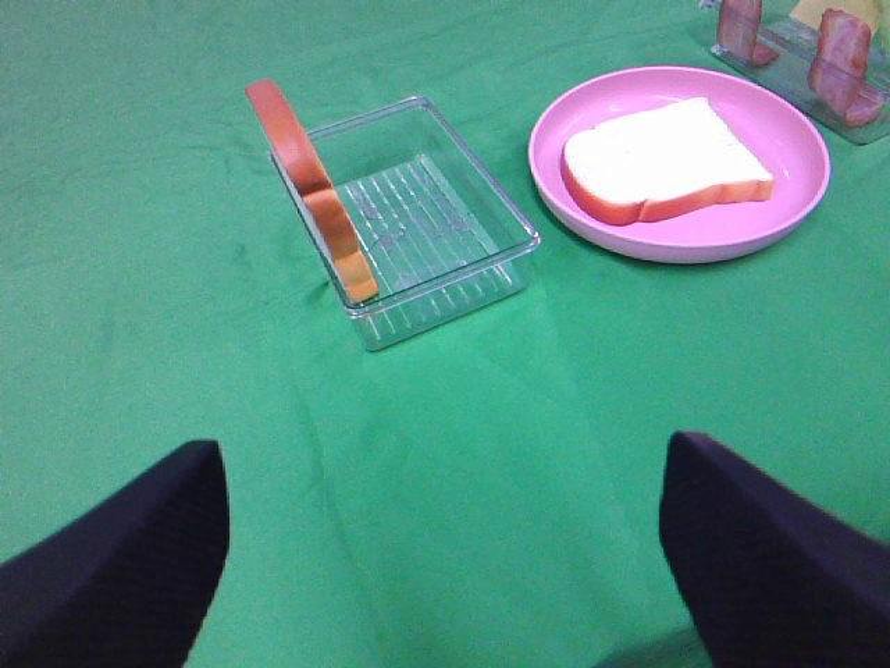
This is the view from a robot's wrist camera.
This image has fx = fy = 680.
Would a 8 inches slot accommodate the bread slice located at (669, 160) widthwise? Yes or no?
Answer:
Yes.
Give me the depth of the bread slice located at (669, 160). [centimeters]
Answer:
50.8 centimeters.
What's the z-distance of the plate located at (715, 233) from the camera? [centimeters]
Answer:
48.5 centimeters.
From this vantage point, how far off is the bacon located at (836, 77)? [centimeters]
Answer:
52.9 centimeters.
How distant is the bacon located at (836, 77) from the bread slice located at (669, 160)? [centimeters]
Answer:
15.2 centimeters.
